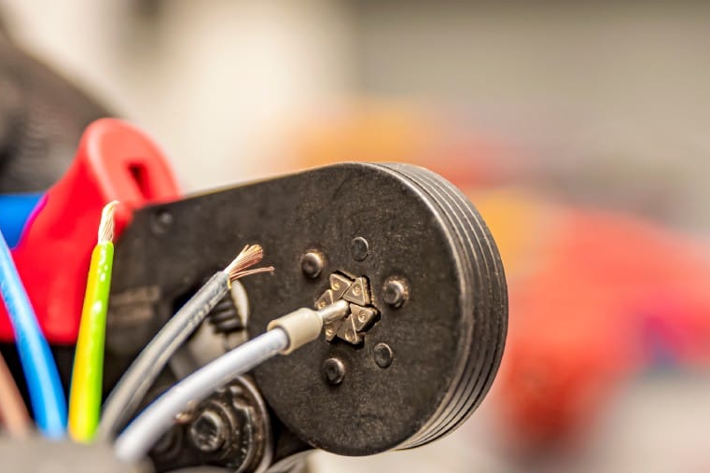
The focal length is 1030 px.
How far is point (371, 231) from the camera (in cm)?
17.1
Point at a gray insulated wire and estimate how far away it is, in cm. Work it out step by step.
Position in the image: (195, 394)
Edge pixels: (114, 452), (285, 330)
Span in the image = √((285 − 114)² + (452 − 330)²) = 210 px
Real span ≈ 3.0 cm
Depth = focal length × real span / span in the image = 1030 × 3.0 / 210 = 14.7 cm
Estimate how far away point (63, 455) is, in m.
0.13
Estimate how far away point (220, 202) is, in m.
0.19
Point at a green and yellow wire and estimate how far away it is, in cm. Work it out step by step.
Position in the image: (92, 336)
Edge pixels: (79, 439), (111, 201)
Span in the image = √((111 − 79)² + (439 − 201)²) = 240 px
Real span ≈ 3.8 cm
Depth = focal length × real span / span in the image = 1030 × 3.8 / 240 = 16.3 cm
